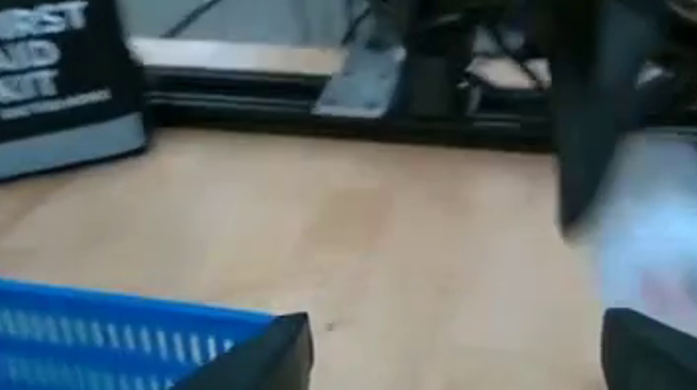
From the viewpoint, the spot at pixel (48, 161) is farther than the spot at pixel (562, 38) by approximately 26.4 centimetres.
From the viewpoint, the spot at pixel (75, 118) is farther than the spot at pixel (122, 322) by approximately 17.8 centimetres.
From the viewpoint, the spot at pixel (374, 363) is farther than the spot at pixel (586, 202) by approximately 14.5 centimetres.
